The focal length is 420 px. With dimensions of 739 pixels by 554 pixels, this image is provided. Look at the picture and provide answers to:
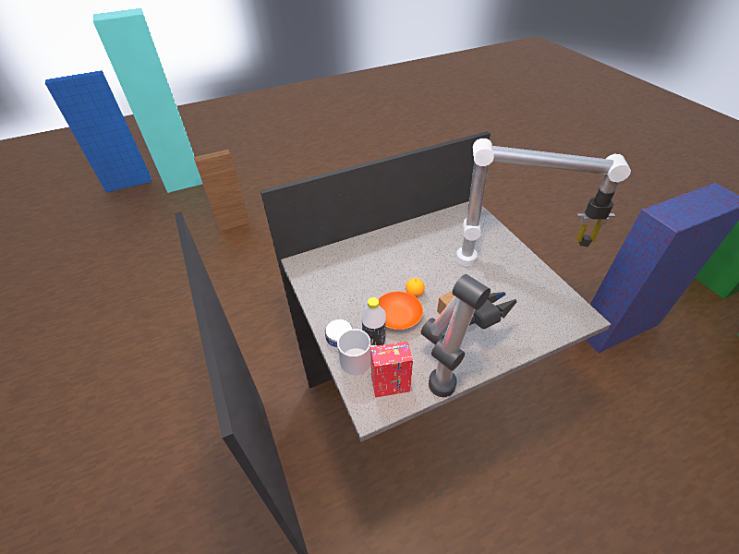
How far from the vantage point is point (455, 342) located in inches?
39.54

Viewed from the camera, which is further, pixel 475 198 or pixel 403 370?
pixel 475 198

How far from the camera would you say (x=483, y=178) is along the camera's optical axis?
1.254 metres

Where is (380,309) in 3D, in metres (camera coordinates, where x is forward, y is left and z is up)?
(1.162, -0.029, -0.090)

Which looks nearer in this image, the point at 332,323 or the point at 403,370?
the point at 403,370

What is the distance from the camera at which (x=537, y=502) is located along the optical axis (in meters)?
1.802

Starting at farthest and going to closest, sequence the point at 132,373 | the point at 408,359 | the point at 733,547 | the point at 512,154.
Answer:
the point at 132,373 → the point at 733,547 → the point at 512,154 → the point at 408,359

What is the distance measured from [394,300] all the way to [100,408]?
1.756m

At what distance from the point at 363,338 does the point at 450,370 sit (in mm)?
267

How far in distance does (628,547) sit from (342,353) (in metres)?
1.509

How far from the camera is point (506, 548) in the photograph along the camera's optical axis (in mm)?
1688

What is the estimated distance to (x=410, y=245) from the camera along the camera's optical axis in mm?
1582

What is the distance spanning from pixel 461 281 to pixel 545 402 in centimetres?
150.8

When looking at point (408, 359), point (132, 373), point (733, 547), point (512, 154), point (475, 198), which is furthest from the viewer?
point (132, 373)

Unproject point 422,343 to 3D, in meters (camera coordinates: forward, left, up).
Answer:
(1.273, -0.160, -0.199)

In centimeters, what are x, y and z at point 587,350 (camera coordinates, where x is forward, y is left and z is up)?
(232.9, -120.2, -40.6)

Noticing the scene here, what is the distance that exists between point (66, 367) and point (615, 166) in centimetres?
275.2

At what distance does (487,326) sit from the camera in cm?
113.5

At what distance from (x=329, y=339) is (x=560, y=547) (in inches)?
52.45

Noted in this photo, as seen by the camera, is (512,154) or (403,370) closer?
(403,370)

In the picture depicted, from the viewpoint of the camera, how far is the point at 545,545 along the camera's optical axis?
169.3cm

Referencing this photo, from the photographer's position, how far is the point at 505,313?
114.9 centimetres

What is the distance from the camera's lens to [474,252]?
1.494m
